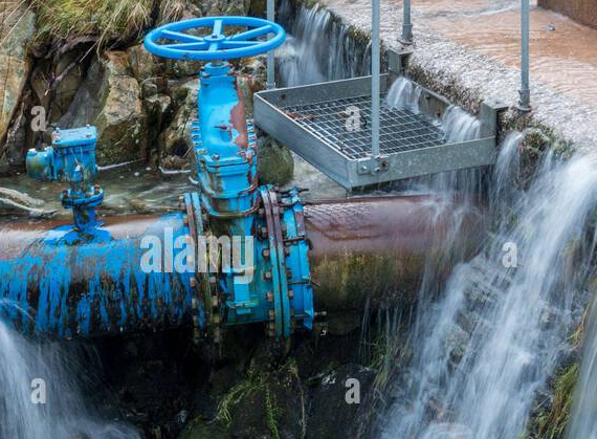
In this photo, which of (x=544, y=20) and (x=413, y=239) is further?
(x=544, y=20)

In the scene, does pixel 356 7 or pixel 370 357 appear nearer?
pixel 370 357

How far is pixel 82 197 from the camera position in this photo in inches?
278

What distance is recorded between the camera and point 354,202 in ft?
24.1

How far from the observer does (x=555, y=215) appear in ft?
22.6

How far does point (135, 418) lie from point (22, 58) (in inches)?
118

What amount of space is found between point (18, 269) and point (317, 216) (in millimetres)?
1507

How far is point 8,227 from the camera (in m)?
7.25

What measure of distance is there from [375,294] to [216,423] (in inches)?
40.5

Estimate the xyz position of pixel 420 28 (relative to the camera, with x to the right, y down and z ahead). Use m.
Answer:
(0.73, -1.14, 8.91)

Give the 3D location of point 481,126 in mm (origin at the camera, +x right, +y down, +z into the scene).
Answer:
(915, -465, 7427)

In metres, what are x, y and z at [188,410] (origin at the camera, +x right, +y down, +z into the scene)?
(-0.59, 1.02, 7.69)

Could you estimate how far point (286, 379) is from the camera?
24.2 feet

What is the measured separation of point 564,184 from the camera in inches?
272

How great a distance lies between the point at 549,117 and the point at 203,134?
170 centimetres

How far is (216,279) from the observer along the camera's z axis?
23.3ft

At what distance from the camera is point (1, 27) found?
9.63 metres

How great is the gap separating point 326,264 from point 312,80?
2710 millimetres

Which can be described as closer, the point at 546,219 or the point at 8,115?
the point at 546,219

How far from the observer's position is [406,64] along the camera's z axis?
8.36m

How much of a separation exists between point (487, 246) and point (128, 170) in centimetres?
290
